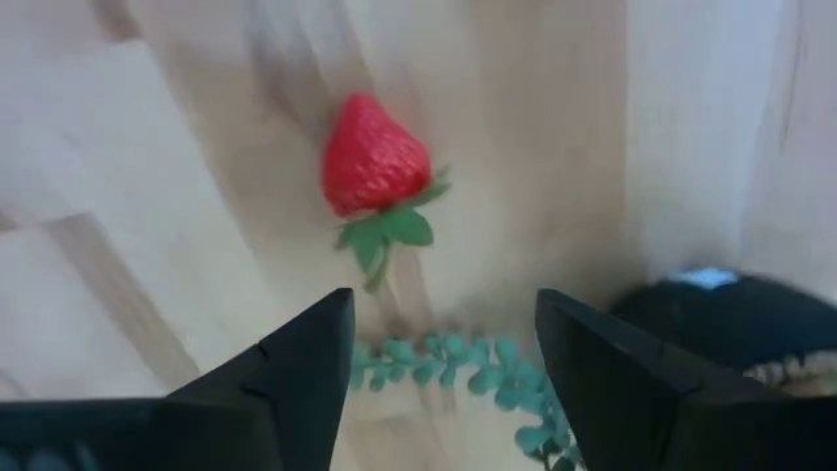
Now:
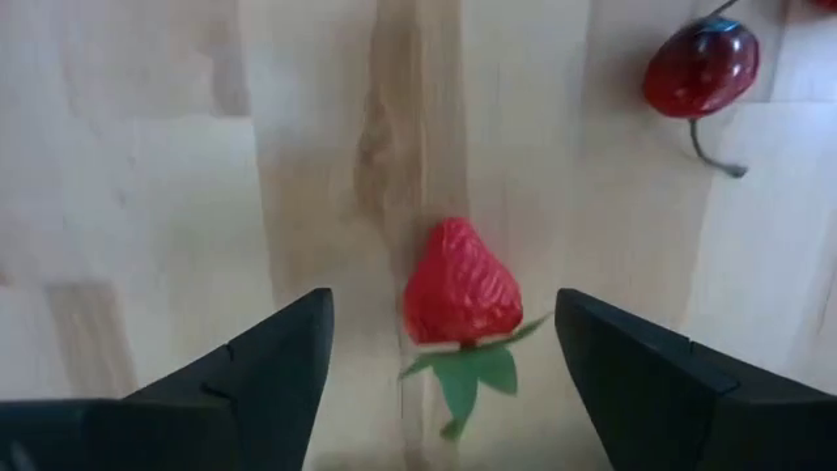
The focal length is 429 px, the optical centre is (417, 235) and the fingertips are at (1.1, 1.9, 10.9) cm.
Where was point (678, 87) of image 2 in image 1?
out of view
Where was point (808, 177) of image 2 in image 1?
out of view
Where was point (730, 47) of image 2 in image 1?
out of view
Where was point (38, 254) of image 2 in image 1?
[28, 199]
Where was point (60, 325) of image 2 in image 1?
[68, 252]
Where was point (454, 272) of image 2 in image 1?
[360, 147]
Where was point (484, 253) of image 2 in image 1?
[391, 124]
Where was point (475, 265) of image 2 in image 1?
[380, 137]
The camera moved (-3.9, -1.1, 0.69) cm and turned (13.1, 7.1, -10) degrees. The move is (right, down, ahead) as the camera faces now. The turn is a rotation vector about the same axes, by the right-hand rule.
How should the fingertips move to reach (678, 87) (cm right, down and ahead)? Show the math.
Same point in image 1: out of view, so can't triangulate
Estimated depth: about 10.6 cm
Right of the camera = (x - centre x) * depth / focal length = (678 - 417) * 10.6 / 429 = 6.4 cm
Down from the camera = (y - centre y) * depth / focal length = (87 - 235) * 10.6 / 429 = -3.7 cm
Offset = (right, down, depth) - fingertips = (6.4, -3.7, 10.6) - (1.1, 1.9, 10.9) = (5.3, -5.6, -0.3) cm
Between the fingers? no
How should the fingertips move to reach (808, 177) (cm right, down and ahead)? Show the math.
Same point in image 1: out of view, so can't triangulate
Estimated depth: about 13.6 cm
Right of the camera: about 12.6 cm
Down from the camera: about -1.9 cm
Offset = (right, down, depth) - fingertips = (12.6, -1.9, 13.6) - (1.1, 1.9, 10.9) = (11.5, -3.8, 2.7) cm
Between the fingers? no
